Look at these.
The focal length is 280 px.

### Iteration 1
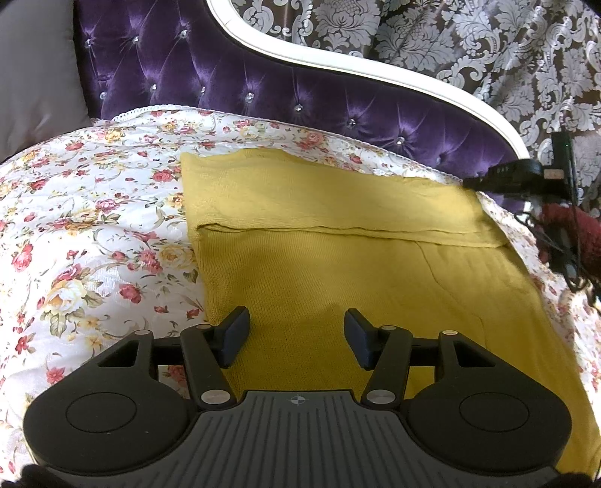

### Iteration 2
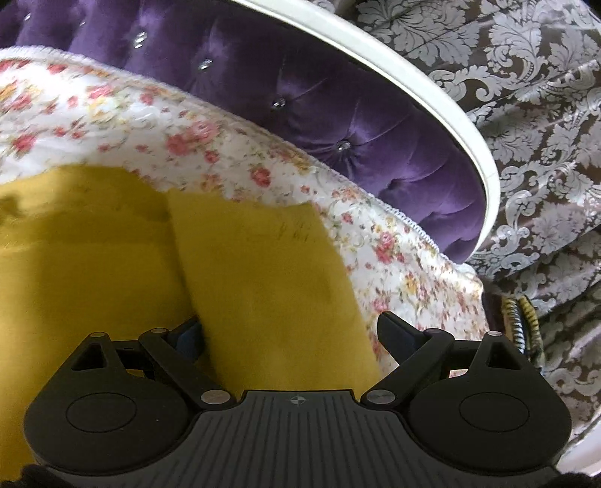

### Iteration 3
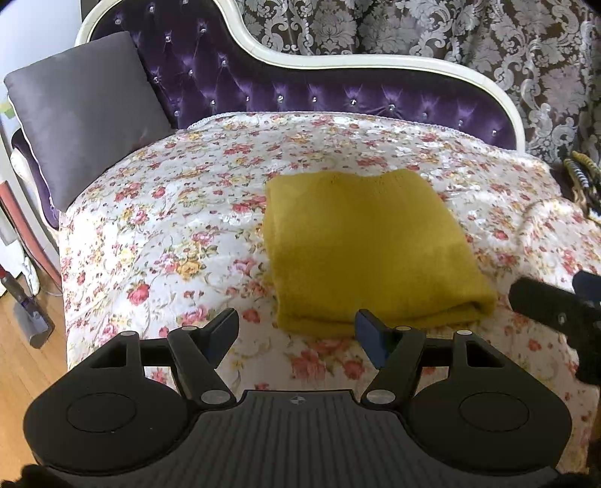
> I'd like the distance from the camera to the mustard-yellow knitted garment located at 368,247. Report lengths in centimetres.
24.4 centimetres
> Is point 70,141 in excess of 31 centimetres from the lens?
yes
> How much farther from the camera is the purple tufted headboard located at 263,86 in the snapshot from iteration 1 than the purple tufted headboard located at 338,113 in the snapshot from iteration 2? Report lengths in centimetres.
15.1 centimetres
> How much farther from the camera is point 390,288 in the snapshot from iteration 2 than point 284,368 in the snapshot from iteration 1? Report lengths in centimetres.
16.4 centimetres
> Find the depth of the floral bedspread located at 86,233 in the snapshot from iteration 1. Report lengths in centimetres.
16.3 centimetres
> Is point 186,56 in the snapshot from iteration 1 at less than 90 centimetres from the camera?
yes
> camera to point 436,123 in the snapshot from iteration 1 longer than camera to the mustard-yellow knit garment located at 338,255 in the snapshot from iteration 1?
yes
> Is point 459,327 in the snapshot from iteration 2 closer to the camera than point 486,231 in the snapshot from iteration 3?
no
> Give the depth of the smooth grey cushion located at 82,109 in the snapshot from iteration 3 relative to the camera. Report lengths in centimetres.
39.2 centimetres
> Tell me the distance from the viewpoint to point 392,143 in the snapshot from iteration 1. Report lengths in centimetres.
46.6 centimetres
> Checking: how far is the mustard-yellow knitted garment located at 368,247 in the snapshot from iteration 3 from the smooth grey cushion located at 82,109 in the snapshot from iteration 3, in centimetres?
59.6 centimetres
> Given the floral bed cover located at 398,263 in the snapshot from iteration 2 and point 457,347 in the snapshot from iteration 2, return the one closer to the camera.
point 457,347 in the snapshot from iteration 2
